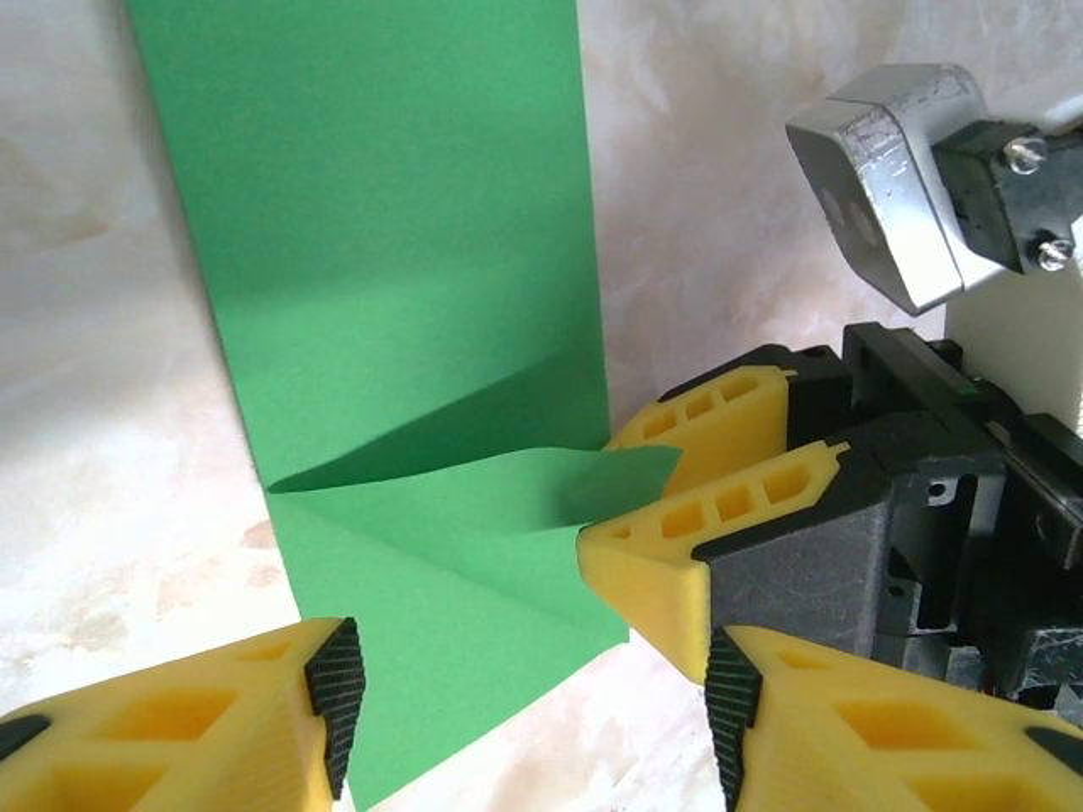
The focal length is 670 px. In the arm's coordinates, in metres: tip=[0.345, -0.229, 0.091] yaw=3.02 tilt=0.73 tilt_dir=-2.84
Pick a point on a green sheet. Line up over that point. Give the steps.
Green sheet: at (381, 168)
Where the gripper would land: (323, 514)
Error right in the image ≈ 0.016 m
Error up in the image ≈ 0.077 m
Image right, in the arm's axes = (cos(yaw), sin(yaw)) = (cos(3.02), sin(3.02)) = (-0.993, 0.121)
Image up, in the arm's axes = (-sin(yaw), cos(yaw)) = (-0.121, -0.993)
Move = error right × image right + error up × image up = 0.016 × (-0.993, 0.121) + 0.077 × (-0.121, -0.993) = (-0.025, -0.075) m
New position = tip + move = (0.345, -0.229) + (-0.025, -0.075) = (0.320, -0.304) m
Distance to move = √((-0.025)² + (-0.075)²) = 0.079 m
Lined up to begin with (within 0.02 m)? 0.079 ≥ 0.02, so no
